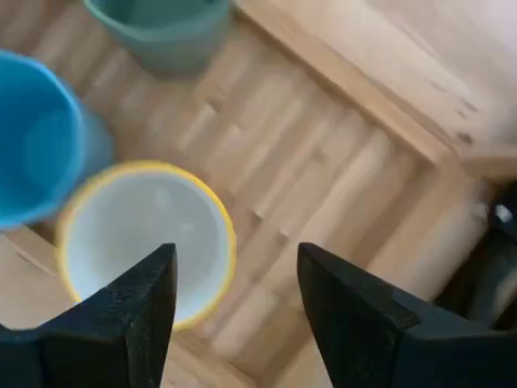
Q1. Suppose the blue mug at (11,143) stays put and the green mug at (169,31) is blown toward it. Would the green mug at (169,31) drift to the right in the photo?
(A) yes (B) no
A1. B

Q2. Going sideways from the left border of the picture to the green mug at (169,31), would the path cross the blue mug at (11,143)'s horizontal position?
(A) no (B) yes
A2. B

